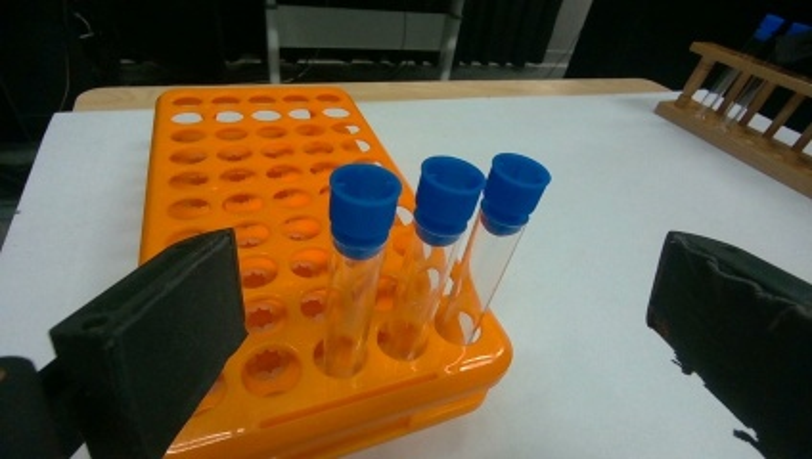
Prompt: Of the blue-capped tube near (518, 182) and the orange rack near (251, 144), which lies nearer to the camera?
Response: The blue-capped tube is in front.

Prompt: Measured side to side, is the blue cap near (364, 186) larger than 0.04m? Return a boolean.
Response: False

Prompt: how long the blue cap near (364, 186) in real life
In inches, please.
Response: Maybe 1in.

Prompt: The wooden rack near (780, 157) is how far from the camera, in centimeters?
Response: The camera is 43cm from the wooden rack near (780, 157).

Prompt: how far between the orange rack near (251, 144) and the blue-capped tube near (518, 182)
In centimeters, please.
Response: The distance is about 17cm.

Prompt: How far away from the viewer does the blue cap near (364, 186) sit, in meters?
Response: It's about 0.10m away.

